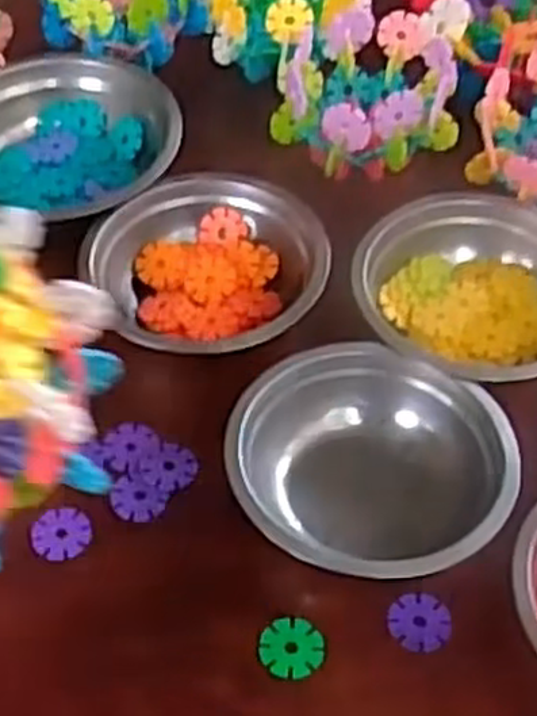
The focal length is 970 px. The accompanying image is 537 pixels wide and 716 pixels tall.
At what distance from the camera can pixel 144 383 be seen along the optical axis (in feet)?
1.956

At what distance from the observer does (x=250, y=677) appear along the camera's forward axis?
0.461 meters

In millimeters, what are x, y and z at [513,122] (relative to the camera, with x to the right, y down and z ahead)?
(153, -145, 664)

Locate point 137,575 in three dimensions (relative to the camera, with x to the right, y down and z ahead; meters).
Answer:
(-0.069, 0.115, 0.498)

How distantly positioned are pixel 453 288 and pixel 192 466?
19.6 centimetres

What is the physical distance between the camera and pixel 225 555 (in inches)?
20.00

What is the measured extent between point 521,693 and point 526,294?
0.244m

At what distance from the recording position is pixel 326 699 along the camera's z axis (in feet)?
1.492

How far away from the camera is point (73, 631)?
472mm

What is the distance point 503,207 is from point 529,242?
0.087 feet

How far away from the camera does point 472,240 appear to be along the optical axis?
60.3 cm

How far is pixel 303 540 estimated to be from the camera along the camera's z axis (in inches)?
19.09

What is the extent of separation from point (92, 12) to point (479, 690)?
505 millimetres

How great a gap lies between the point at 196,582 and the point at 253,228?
0.242 meters

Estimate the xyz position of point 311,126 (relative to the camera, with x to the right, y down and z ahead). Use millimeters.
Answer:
(26, -144, 657)

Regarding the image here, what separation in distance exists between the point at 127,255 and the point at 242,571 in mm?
224

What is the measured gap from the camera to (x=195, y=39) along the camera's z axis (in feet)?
2.427

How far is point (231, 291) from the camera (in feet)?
1.991
